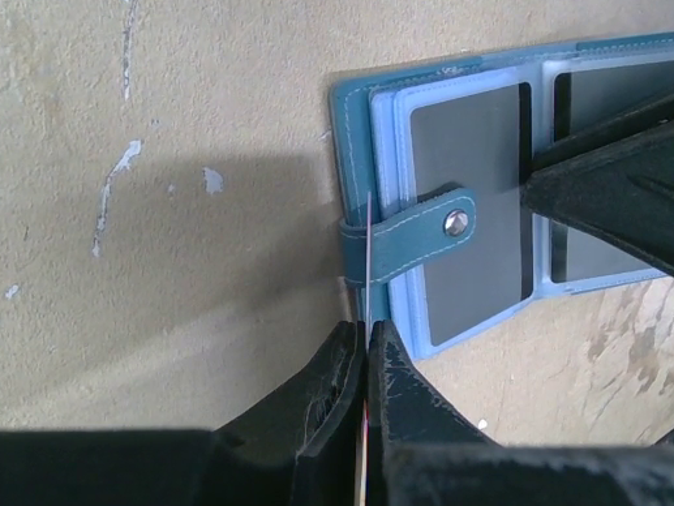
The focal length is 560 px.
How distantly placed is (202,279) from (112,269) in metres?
0.023

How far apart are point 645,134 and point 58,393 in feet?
0.586

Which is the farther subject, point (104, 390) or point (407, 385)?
point (104, 390)

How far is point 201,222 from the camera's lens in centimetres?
15.6

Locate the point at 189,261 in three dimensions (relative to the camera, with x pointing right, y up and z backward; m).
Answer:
(-0.039, -0.002, -0.158)

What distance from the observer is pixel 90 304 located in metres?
0.148

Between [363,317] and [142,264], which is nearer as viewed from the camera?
[142,264]

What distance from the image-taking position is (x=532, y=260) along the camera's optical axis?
0.213 metres

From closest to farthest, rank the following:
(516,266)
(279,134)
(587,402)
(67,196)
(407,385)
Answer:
1. (407,385)
2. (67,196)
3. (279,134)
4. (516,266)
5. (587,402)

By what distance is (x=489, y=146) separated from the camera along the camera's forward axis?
186 mm

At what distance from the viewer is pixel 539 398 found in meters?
0.262

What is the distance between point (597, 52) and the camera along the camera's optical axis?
196 millimetres

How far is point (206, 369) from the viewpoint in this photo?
170 mm

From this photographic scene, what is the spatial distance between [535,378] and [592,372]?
0.048 meters

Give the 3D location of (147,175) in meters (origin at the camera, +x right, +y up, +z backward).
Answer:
(-0.047, 0.020, -0.146)

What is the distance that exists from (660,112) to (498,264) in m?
0.076

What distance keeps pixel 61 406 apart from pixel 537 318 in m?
0.185

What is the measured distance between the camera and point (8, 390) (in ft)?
0.477

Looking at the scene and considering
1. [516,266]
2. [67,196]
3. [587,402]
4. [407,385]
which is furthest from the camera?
[587,402]

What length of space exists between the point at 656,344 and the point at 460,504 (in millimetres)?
334

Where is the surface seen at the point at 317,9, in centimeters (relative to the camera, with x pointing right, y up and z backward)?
(-0.5, 6.7, -15.3)

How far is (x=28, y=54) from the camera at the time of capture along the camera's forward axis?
0.126 meters

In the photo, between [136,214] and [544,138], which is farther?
[544,138]
